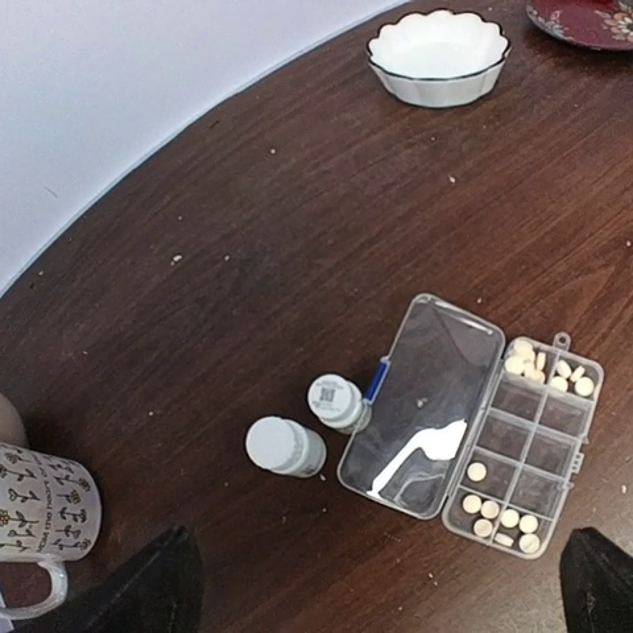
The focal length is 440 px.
Quick one: in the image, is the organizer box located at (x=525, y=449) right of the patterned mug located at (x=11, y=508) or left of it?
Options: right | left
right
In relation to the patterned mug located at (x=11, y=508), is the pills located at (x=561, y=369) right or left in the image?
Options: left | right
right
To put the pills located at (x=561, y=369) at the patterned mug located at (x=11, y=508), which way in the frame must it move? Answer with up or down.
Options: up | down
down
